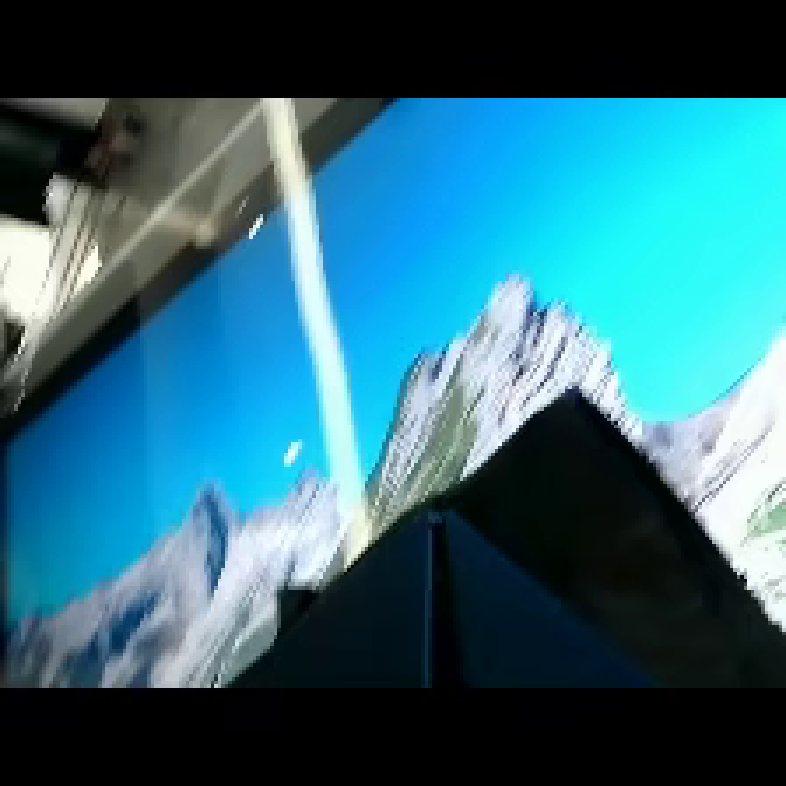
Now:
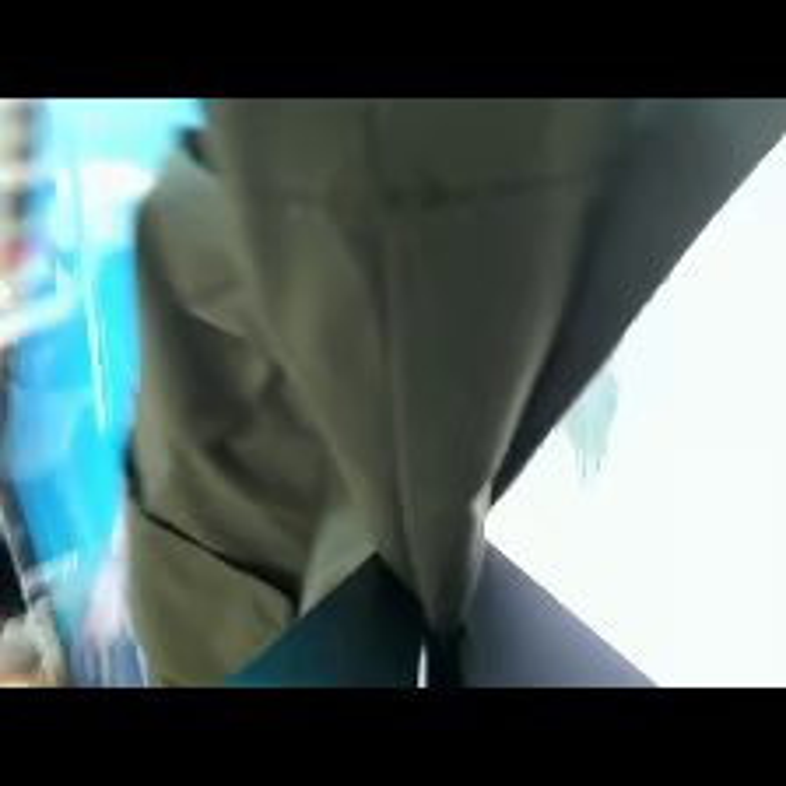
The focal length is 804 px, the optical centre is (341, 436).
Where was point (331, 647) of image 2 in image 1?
on the gripper
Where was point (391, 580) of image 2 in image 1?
on the gripper
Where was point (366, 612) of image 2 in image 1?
on the gripper
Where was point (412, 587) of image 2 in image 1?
on the gripper
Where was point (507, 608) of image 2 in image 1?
on the gripper
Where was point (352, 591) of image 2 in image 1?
on the gripper
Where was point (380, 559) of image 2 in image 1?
on the gripper
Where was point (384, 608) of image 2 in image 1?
on the gripper
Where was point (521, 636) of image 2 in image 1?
on the gripper
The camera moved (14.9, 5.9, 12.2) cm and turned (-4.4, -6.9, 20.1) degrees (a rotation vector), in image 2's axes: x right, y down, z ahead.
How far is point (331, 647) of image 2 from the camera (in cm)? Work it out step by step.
Match in image 1: it moves with the camera, so can't triangulate
Estimated depth ≈ 10.8 cm
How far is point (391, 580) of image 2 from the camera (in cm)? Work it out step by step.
Match in image 1: it moves with the camera, so can't triangulate
Estimated depth ≈ 13.0 cm
